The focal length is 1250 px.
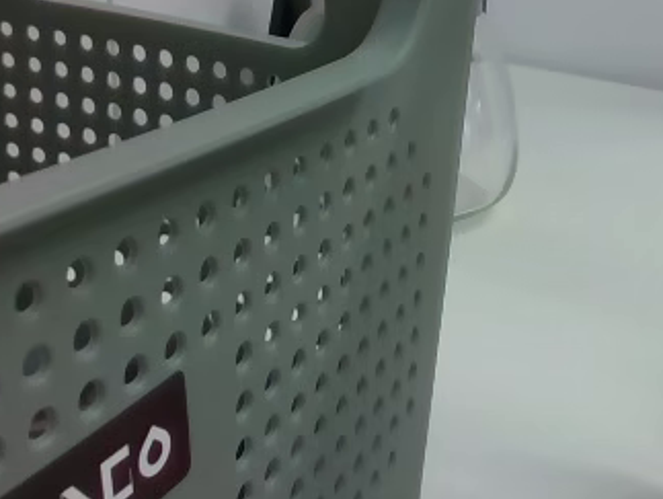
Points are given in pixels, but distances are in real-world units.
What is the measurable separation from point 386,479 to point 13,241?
0.546 feet

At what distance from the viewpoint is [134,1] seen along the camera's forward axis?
0.581 m

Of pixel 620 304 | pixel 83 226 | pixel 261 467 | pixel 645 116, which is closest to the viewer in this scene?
pixel 83 226

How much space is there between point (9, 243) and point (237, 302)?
0.062 m

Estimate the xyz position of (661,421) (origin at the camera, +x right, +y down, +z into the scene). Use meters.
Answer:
(0.115, 0.060, 0.429)

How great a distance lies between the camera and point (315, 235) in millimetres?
245

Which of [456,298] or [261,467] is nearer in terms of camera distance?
[261,467]

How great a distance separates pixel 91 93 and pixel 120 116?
0.037ft

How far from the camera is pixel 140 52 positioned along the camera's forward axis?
39.4 centimetres

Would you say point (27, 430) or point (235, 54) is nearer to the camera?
point (27, 430)

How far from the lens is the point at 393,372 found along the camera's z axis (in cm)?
30.1

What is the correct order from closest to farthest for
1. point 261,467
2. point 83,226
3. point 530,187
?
point 83,226 → point 261,467 → point 530,187

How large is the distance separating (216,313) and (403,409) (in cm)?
10.6

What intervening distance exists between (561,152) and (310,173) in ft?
1.579

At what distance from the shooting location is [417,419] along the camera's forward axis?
32.7 centimetres

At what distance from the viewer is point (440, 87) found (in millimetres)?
286

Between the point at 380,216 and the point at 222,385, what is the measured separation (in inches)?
2.51

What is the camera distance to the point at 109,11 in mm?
396

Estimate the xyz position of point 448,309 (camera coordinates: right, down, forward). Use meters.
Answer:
(0.048, 0.024, 0.507)

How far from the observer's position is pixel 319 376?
0.261 metres

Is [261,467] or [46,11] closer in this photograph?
[261,467]

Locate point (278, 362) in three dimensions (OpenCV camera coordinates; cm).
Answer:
(-1.0, 2.2, 24.3)

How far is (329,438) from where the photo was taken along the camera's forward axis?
274 mm
